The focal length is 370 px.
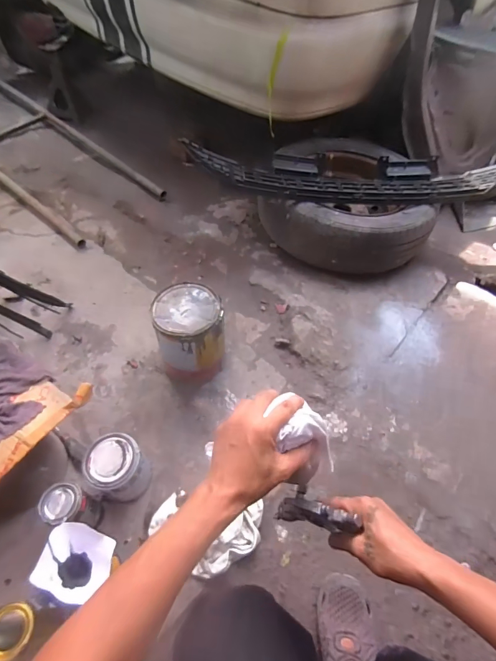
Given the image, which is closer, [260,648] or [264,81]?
[260,648]

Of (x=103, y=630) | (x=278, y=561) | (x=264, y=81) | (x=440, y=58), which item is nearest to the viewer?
(x=103, y=630)

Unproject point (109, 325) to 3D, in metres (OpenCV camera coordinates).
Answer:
(-0.388, -0.015, 1.028)

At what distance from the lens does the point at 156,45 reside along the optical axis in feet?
4.090

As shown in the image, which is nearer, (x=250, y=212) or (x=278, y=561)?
(x=278, y=561)

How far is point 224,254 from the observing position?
1.199m

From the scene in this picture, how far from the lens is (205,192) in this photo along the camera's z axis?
4.592 ft

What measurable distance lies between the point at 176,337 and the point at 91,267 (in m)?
0.561

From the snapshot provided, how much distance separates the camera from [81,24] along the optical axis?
1.499 metres

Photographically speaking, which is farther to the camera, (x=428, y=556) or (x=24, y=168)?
(x=24, y=168)

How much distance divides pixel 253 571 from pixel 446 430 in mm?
549

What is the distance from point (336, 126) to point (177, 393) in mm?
1373

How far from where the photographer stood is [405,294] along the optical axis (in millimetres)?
1148

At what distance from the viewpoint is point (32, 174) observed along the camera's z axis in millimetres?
1404

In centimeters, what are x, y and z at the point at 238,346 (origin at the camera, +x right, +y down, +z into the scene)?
(-2.5, 4.3, 99.3)

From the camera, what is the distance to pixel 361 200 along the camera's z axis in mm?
1084

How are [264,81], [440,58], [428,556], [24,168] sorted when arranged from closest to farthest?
[428,556] < [264,81] < [440,58] < [24,168]

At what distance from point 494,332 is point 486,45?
1.488m

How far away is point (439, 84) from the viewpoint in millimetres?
1315

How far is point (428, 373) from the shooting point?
960mm

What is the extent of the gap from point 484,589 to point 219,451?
29.0cm

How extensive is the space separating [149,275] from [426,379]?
846 mm

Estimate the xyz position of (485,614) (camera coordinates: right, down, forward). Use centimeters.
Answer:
(21.8, 26.2, 33.6)
